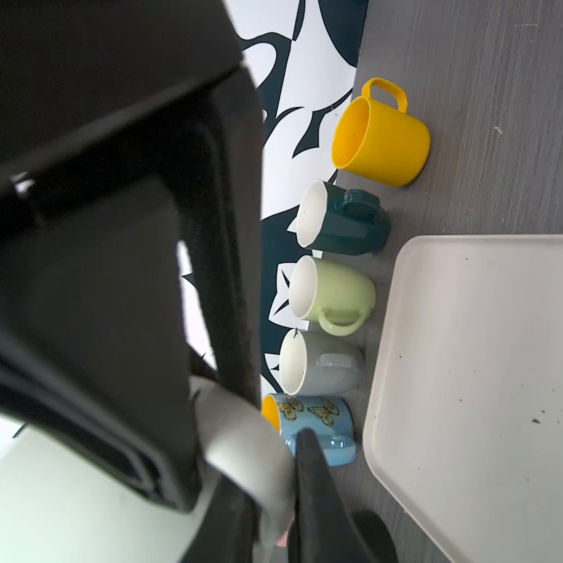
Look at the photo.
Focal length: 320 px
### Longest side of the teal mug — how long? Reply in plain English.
The physical length of the teal mug comes to roughly 5.0 inches.

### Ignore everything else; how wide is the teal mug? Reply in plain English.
The span of the teal mug from edge to edge is 3.1 inches.

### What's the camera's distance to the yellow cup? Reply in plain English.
From the viewpoint of this photo, the yellow cup is 14.4 inches away.

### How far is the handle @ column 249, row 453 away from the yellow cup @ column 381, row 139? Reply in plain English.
The segment joining the handle and the yellow cup has a length of 14.5 inches.

